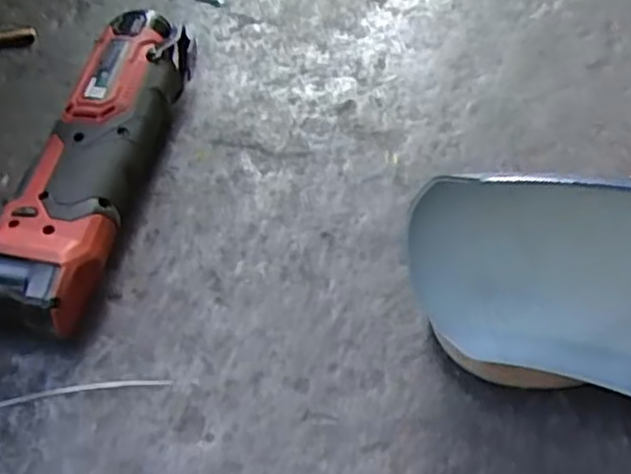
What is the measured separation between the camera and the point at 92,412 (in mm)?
382

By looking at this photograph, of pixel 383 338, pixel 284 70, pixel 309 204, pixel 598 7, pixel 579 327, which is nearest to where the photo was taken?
pixel 579 327

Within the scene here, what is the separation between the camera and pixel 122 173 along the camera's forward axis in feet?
1.401

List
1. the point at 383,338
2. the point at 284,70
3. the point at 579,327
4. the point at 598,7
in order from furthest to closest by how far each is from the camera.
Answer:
the point at 598,7 → the point at 284,70 → the point at 383,338 → the point at 579,327

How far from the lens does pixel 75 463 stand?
14.45 inches

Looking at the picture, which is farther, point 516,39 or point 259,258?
point 516,39

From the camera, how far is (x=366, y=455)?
377 millimetres

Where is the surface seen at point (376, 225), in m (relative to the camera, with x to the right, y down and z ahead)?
(0.038, -0.007, 0.460)

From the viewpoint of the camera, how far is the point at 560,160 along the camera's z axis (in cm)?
49.5

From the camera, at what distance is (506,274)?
1.181ft

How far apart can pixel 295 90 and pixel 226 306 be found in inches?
6.93

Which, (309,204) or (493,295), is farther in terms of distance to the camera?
(309,204)

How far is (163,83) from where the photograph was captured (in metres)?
0.466

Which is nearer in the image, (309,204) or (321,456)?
(321,456)

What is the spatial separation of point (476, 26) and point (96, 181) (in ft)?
1.087

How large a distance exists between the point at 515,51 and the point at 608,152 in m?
0.115

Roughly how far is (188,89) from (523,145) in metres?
0.234

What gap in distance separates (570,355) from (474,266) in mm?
64

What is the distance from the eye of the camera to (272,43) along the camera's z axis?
54.8cm

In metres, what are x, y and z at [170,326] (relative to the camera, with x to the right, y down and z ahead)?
(-0.080, 0.049, 0.410)

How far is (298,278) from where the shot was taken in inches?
17.21

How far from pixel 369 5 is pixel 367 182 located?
0.181m

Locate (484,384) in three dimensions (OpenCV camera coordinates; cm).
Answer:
(9.1, 7.9, 40.1)
